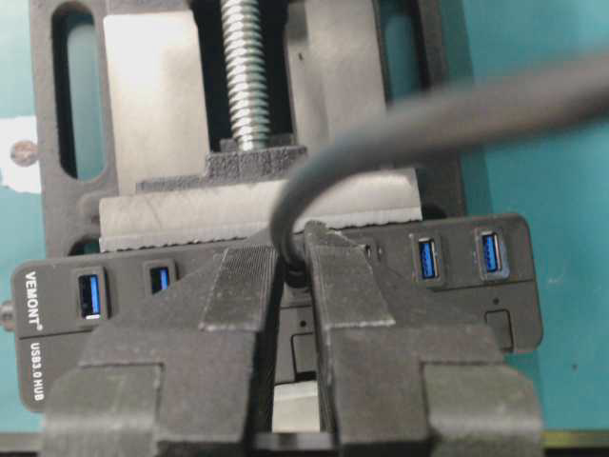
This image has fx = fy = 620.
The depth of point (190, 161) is 212 millimeters.
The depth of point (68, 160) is 235 millimeters.
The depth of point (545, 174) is 258 millimeters.
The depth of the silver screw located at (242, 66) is 202 millimeters.
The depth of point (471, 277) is 197 millimeters.
